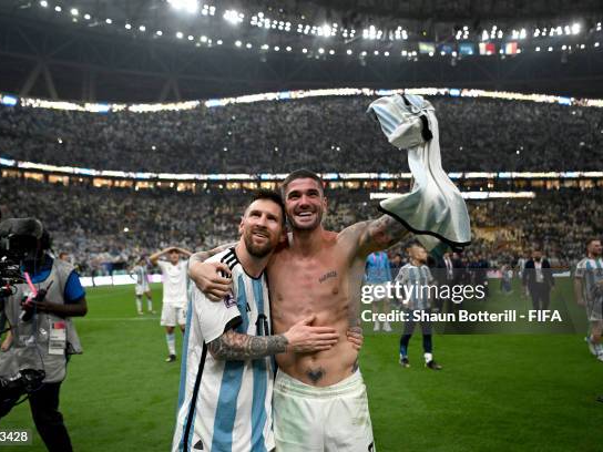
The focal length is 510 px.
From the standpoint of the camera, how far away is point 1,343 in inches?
165

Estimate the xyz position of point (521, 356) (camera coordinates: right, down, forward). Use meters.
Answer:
(4.36, 2.58, 10.31)

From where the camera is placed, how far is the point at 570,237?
41.4m

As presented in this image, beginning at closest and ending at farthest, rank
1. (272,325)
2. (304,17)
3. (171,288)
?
(272,325)
(171,288)
(304,17)

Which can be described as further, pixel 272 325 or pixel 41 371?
pixel 41 371

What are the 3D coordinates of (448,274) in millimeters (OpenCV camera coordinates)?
(4458, 1465, 15742)

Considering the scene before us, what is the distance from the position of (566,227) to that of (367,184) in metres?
19.2

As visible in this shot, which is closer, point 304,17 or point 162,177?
point 304,17

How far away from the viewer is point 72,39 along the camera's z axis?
2077 inches

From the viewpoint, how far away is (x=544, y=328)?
1346cm

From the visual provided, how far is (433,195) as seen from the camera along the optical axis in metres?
2.44

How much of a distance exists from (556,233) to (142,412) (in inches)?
1689

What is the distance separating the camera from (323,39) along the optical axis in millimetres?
52770

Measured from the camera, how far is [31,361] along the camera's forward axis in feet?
13.0

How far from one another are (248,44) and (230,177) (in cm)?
1400

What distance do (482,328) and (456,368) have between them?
4715mm

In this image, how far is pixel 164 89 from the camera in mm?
61058

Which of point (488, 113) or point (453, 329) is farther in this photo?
point (488, 113)

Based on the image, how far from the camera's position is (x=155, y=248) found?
1709 inches

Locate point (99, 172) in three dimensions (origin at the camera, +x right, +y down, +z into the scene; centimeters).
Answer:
(-2052, -545, 5150)

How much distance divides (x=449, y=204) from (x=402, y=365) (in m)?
7.60

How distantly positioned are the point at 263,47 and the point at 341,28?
28.7 feet

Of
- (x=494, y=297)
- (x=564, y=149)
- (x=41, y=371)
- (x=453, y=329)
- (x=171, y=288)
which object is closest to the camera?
(x=41, y=371)
